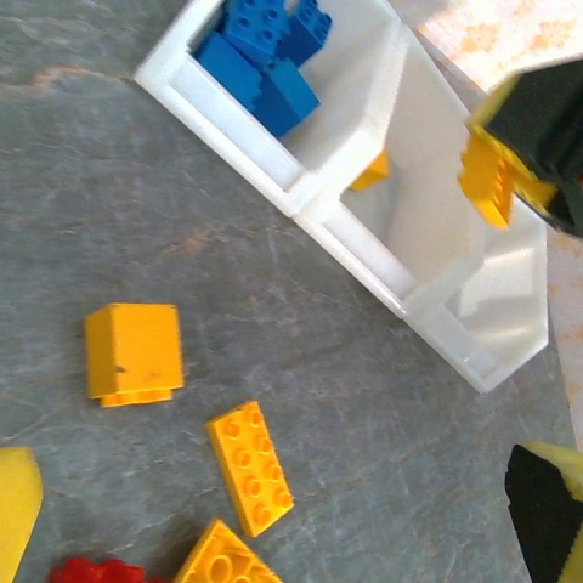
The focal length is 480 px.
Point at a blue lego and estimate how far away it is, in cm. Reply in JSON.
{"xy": [287, 100], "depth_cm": 31.4}
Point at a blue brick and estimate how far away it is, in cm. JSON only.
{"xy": [216, 55], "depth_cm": 28.1}
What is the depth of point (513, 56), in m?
0.643
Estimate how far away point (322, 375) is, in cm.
32.2
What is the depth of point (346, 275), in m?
0.366
